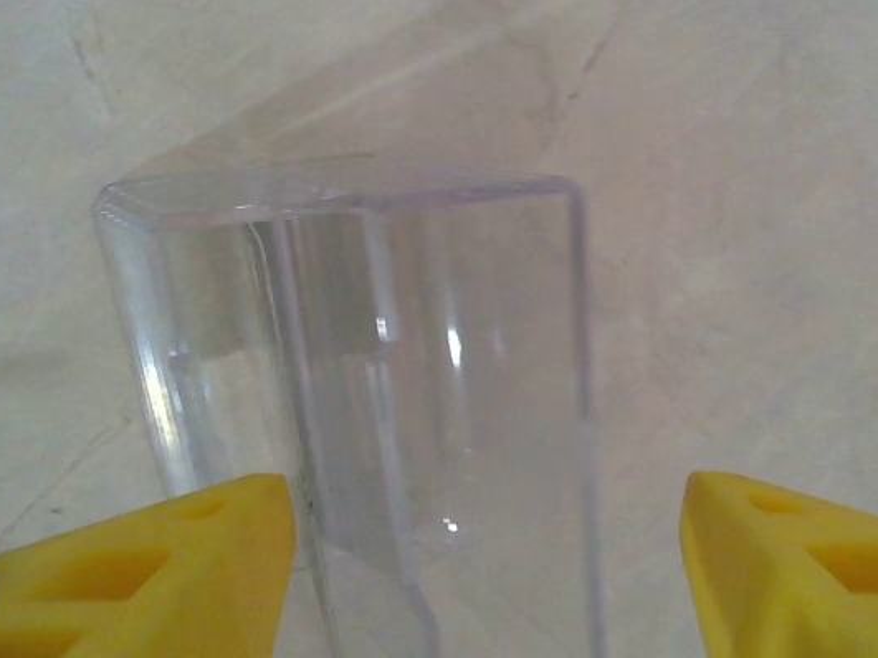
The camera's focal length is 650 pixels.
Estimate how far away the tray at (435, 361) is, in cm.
16.9
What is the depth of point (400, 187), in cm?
15.6
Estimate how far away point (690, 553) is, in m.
0.090
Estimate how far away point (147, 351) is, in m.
0.148
